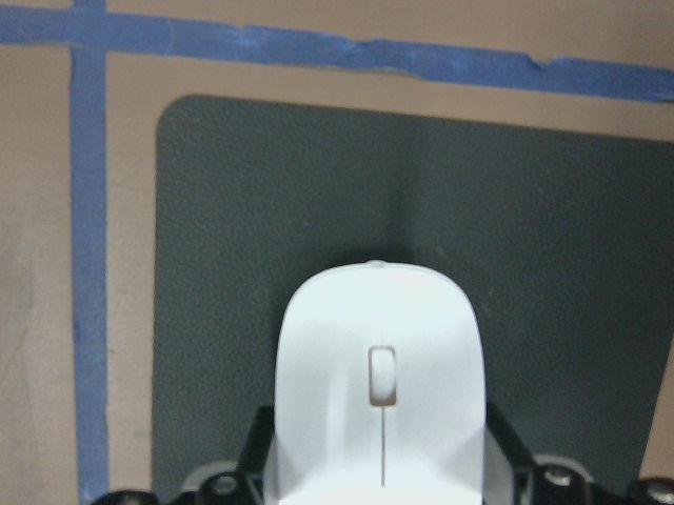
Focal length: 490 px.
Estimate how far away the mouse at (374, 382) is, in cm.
13.4
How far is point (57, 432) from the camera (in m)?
0.155
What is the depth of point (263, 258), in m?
0.146
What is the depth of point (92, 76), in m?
0.134
